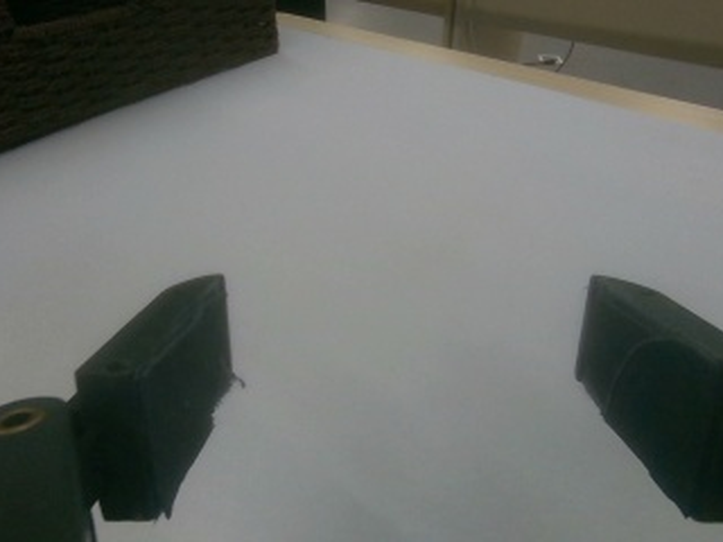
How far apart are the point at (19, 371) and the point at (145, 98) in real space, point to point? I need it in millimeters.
281

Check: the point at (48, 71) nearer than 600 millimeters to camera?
Yep

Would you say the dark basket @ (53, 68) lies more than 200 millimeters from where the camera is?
Yep

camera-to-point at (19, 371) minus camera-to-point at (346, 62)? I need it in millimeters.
-265

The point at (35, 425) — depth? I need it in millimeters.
61

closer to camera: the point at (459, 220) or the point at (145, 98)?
point at (459, 220)

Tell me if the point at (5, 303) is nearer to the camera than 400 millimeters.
Yep

